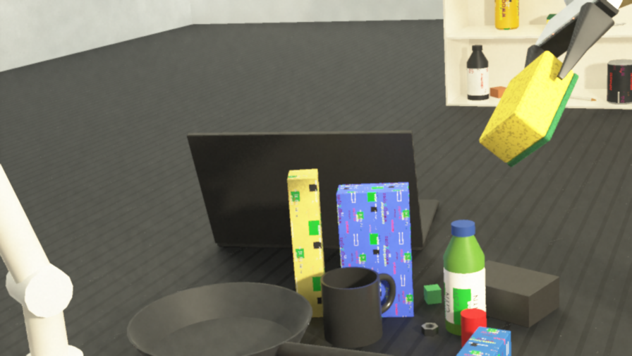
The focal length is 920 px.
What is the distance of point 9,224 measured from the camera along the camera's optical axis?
104.9cm

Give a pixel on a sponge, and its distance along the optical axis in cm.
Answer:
[528,110], 82.0 cm

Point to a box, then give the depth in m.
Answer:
(307,236), 1.244 m

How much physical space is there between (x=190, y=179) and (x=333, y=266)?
0.65 meters

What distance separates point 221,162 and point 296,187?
28.1 centimetres

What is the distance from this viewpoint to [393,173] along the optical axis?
1.42 meters

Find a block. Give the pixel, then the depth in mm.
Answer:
[432,294], 1290 mm

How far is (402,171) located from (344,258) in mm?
227

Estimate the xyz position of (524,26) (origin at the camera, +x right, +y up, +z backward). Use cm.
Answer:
(60.1, 43.6, -264.2)

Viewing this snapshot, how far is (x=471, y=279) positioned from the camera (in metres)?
1.17

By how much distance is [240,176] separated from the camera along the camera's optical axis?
58.38 inches

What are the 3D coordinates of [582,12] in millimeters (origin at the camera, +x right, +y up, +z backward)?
(251, 156, -863)

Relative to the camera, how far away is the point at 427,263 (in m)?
1.45

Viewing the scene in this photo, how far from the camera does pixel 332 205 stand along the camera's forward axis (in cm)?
148.0

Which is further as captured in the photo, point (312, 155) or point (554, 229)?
point (554, 229)

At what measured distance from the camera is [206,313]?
1.29 meters

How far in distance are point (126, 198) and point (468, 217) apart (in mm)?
719

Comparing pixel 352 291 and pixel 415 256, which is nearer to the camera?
pixel 352 291

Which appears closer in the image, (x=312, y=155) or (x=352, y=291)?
(x=352, y=291)

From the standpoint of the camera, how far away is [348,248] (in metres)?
1.24
